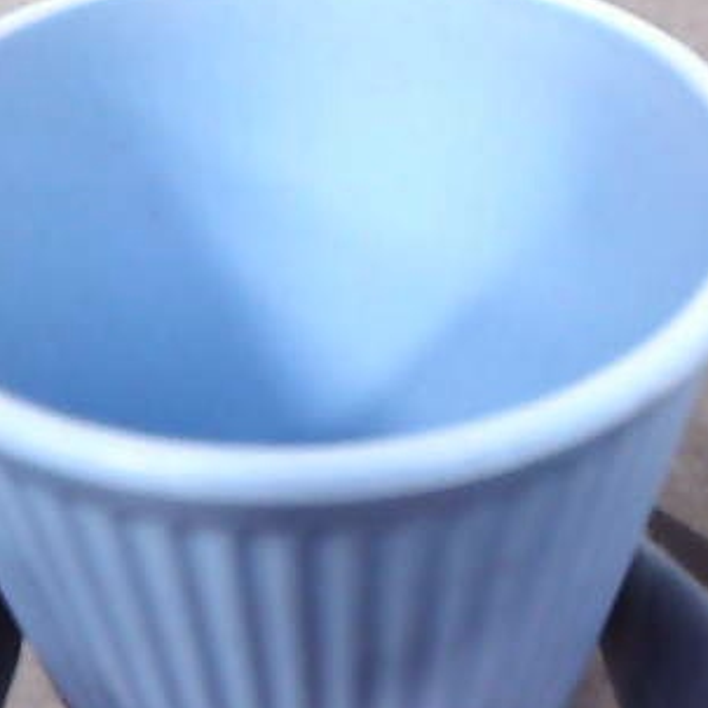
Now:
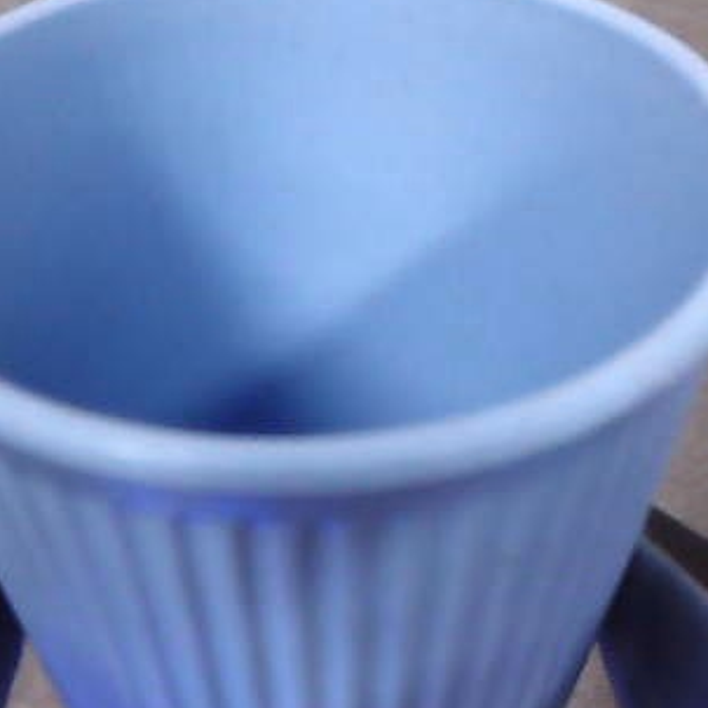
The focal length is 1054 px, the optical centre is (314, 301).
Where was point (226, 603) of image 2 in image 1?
moved
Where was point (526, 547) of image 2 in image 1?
on the gripper
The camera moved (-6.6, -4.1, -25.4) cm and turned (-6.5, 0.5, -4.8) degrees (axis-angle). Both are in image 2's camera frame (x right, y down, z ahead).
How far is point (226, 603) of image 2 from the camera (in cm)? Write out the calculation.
Same point in image 1: it moved, so can't triangulate
Depth by eye ~ 6.8 cm
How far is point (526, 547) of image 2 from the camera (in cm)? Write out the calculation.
Same point in image 1: it moves with the camera, so can't triangulate
Depth by eye ~ 6.9 cm
